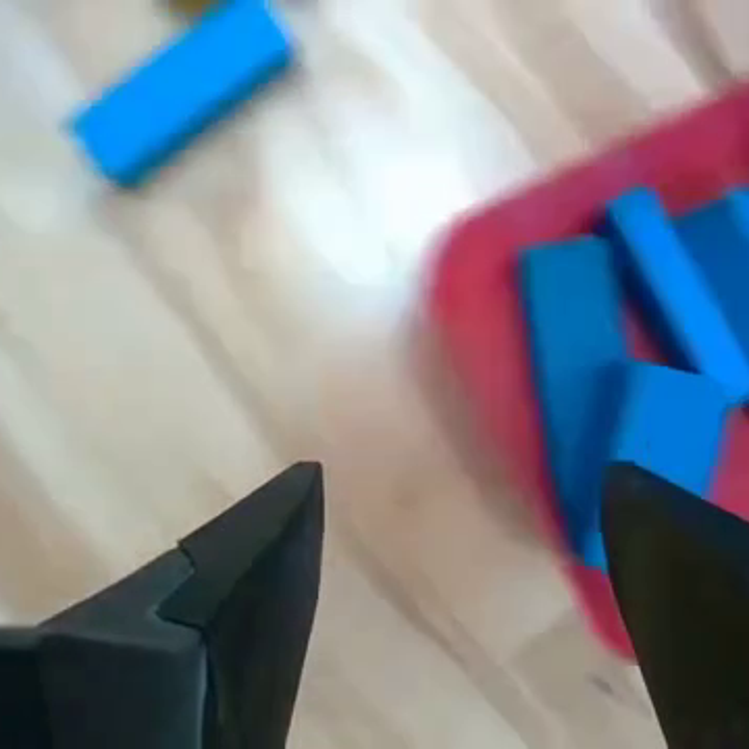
Input: how far till the fingertips are even with the red bin at (741, 292)
A) 5.2 cm
B) 7.7 cm
C) 3.5 cm
D) 11.6 cm
Output: D) 11.6 cm
Input: need to line up on the red bin at (741, 292), how much each way
A) 10.0 cm right, then 0.6 cm up
B) 10.0 cm left, then 0.6 cm up
Output: A) 10.0 cm right, then 0.6 cm up
